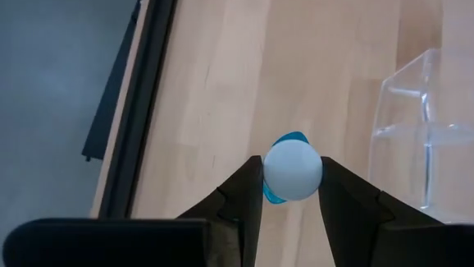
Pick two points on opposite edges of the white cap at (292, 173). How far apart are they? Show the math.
Physical size ~ 2.2 cm
Opposite edges: (292, 140), (292, 200)
Size in pixels = 200 - 140 = 60 px
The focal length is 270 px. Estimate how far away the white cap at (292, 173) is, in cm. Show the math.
Distance from the camera = focal length * physical size / size in pixels = 270 * 2.2 / 60 = 9.9 cm
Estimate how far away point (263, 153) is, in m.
0.258
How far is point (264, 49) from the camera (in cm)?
27.6
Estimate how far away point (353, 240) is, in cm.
7.1
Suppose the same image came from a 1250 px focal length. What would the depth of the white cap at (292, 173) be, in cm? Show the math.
Distance from the camera = focal length * physical size / size in pixels = 1250 * 2.2 / 60 = 45.8 cm
